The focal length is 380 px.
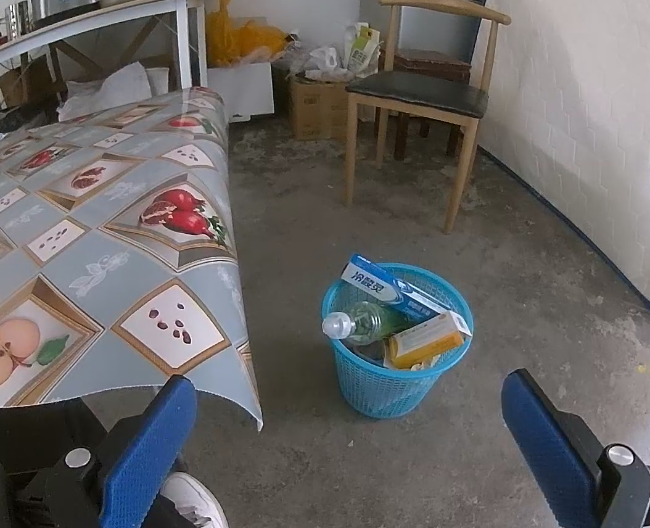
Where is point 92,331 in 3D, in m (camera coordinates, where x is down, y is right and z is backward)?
(0.046, -0.165, -0.228)

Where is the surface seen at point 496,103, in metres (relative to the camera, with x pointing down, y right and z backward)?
(-0.770, 0.801, -1.556)

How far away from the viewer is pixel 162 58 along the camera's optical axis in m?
1.581

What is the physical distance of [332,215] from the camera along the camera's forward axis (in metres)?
1.225

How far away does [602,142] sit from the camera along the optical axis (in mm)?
1018

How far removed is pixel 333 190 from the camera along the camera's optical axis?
1.352m

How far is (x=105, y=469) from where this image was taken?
0.063 meters

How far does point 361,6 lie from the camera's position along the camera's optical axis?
6.536 ft

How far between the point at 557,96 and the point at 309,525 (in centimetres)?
158.5

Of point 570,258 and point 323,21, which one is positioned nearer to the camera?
point 570,258

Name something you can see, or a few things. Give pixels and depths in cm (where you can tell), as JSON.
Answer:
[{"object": "clear bottle", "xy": [363, 322]}, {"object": "wooden chair", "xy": [419, 94], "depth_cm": 100.3}, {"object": "white mattress", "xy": [628, 100], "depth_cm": 86.7}, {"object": "blue plastic basket", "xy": [388, 390], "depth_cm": 57.5}, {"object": "concrete floor", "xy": [412, 514], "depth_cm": 53.7}, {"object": "yellow box", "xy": [425, 341], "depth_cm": 57.9}]

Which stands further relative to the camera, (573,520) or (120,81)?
(120,81)

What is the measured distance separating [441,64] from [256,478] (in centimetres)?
150.0

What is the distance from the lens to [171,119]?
0.585m

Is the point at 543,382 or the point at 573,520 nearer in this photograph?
the point at 573,520

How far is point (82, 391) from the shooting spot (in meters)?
0.191

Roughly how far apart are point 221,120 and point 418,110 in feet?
1.820

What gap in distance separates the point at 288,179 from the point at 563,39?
1.245 metres
